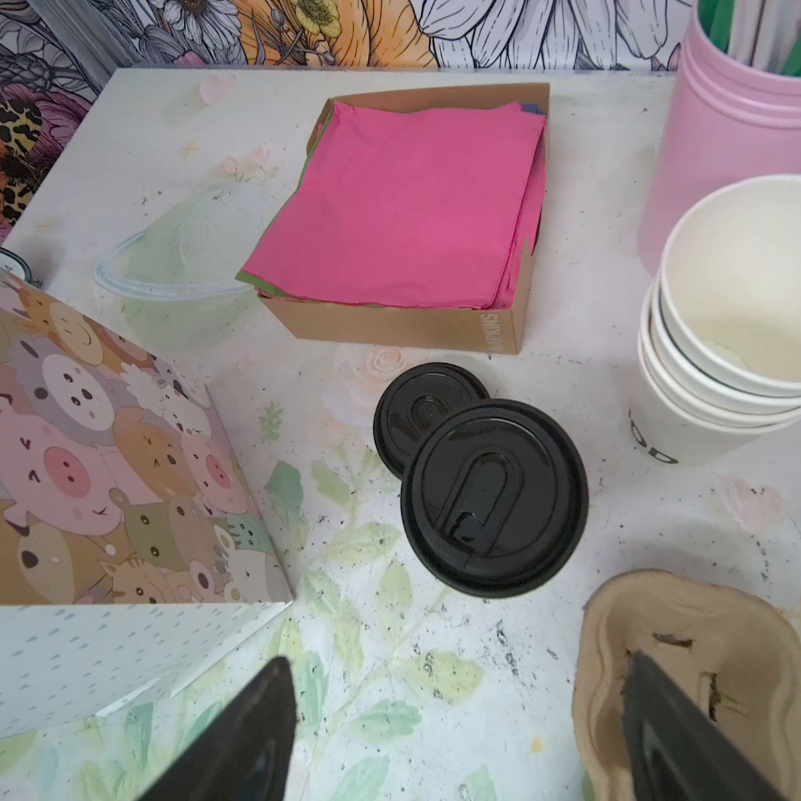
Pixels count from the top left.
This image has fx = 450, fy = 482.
So which is further, the lid at (495,479) or the box at (451,329)? Answer: The box.
How much is the width of the lid at (495,479), in inches? Answer: 3.2 inches.
